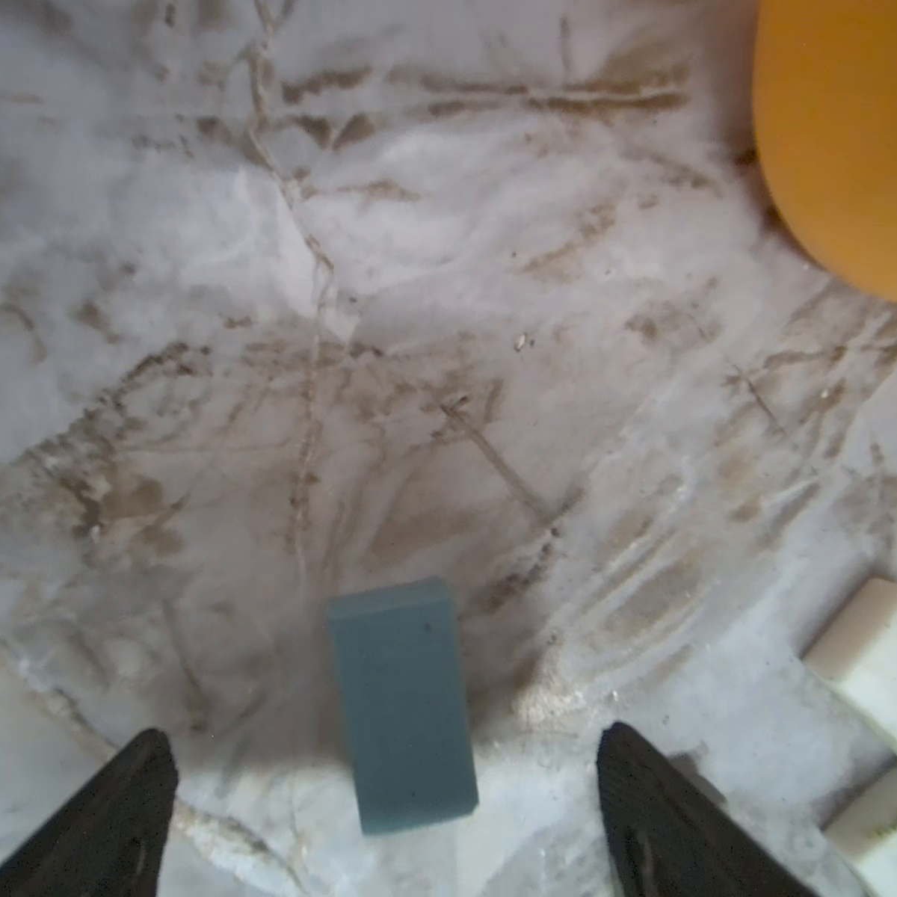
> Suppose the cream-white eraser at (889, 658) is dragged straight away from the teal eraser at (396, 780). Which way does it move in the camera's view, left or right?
right
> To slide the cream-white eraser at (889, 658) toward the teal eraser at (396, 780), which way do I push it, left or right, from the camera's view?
left
